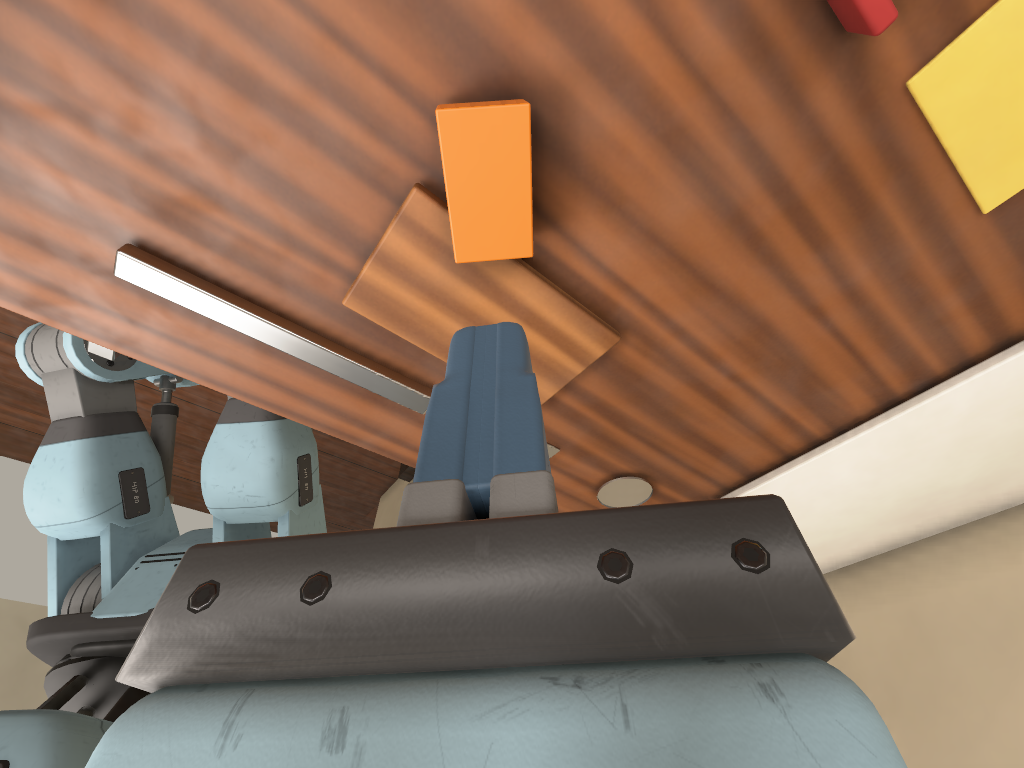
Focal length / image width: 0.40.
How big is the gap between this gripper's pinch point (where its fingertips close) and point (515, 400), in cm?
3.8

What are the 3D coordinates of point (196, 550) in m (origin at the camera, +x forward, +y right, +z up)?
(0.071, -0.052, -0.027)

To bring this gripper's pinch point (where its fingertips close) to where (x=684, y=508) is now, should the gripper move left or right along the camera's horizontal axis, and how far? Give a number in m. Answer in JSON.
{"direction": "right", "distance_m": 0.029}

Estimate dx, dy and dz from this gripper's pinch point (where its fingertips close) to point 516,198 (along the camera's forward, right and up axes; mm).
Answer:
(52, 6, 75)

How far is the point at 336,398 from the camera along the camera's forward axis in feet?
0.978

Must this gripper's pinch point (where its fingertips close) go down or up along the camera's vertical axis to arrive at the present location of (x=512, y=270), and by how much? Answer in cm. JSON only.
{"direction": "up", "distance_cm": 5.6}

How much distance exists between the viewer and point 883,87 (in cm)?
17.8

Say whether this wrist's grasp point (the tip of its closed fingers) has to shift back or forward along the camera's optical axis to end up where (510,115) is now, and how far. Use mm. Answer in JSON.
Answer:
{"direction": "forward", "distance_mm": 34}

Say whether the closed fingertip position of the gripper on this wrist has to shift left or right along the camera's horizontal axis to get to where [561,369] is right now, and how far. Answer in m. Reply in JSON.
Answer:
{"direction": "right", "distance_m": 0.035}

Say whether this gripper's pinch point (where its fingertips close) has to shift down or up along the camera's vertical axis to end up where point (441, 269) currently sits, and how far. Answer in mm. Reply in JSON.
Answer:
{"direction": "up", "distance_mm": 56}

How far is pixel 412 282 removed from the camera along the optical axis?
228mm

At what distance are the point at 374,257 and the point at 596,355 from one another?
0.137 m

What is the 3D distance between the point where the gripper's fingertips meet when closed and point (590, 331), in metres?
0.133

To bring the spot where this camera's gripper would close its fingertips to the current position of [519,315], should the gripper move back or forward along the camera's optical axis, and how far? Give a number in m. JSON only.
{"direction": "forward", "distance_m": 0.112}

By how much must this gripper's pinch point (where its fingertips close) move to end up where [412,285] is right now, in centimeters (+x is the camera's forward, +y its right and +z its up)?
(9.8, -4.8, 4.9)

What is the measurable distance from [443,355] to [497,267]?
0.221 feet

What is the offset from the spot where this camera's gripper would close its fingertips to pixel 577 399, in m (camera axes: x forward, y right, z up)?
(0.170, 0.049, -0.014)

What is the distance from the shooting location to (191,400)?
152.5 cm

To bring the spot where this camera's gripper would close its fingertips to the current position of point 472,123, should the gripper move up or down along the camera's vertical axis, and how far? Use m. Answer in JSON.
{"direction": "up", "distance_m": 0.096}

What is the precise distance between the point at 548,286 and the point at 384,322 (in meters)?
0.094
